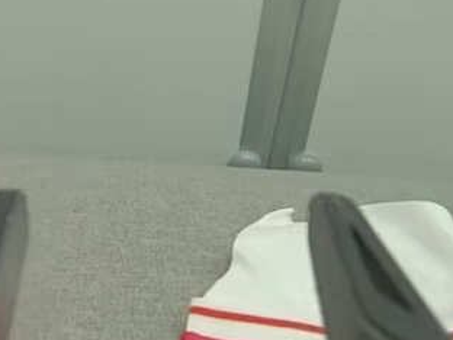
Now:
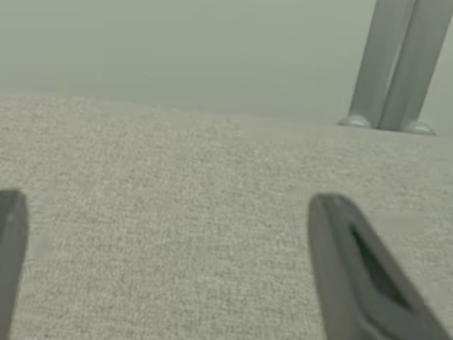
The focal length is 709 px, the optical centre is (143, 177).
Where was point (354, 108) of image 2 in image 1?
[244, 146]
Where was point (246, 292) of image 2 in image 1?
out of view
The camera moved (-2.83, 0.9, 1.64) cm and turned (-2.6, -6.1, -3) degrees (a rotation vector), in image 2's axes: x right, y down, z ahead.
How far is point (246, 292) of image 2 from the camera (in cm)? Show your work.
Same point in image 1: out of view, so can't triangulate
Estimated depth ≈ 28.9 cm
